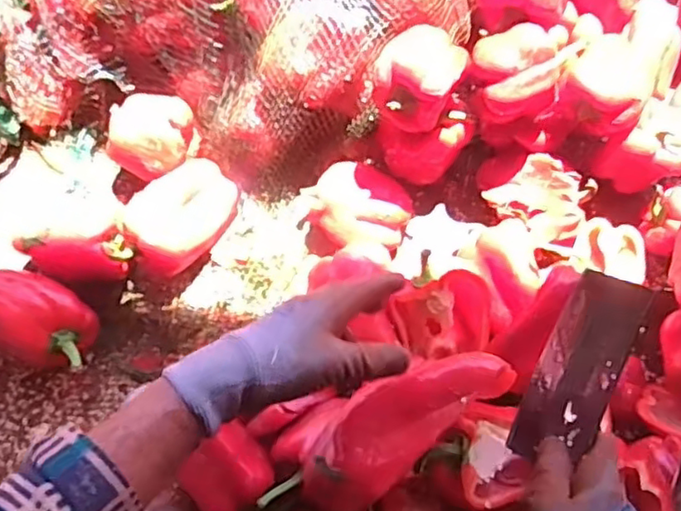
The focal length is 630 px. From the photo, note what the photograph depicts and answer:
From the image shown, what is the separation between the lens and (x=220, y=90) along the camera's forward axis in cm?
70.4

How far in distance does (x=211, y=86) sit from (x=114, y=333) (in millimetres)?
290

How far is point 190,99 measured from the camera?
727mm

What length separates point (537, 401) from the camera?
475mm

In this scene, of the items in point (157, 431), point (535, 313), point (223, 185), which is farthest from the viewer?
point (223, 185)

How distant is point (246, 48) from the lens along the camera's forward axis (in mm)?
658

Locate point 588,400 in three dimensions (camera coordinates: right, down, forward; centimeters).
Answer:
(17.7, 10.3, 43.0)

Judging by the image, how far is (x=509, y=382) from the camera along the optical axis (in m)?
0.465

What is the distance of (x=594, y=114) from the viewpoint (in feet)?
2.101

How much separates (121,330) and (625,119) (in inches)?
22.65

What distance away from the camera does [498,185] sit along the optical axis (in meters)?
0.684

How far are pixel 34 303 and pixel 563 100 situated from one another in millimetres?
568

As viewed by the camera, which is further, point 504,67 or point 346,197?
point 346,197

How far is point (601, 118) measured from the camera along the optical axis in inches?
25.01

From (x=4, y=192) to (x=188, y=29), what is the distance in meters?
0.299

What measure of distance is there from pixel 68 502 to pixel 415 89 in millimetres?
440

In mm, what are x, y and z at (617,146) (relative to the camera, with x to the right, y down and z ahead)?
(289, -113, 641)

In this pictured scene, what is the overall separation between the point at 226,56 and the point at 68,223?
0.891ft

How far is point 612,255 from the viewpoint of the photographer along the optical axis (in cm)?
67.1

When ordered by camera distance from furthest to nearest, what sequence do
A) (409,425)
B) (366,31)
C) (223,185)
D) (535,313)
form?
1. (223,185)
2. (366,31)
3. (535,313)
4. (409,425)

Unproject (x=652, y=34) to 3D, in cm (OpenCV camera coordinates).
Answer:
(35.0, -24.6, 69.3)

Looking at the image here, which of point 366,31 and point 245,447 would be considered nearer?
point 245,447

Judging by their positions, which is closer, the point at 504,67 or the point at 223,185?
the point at 504,67
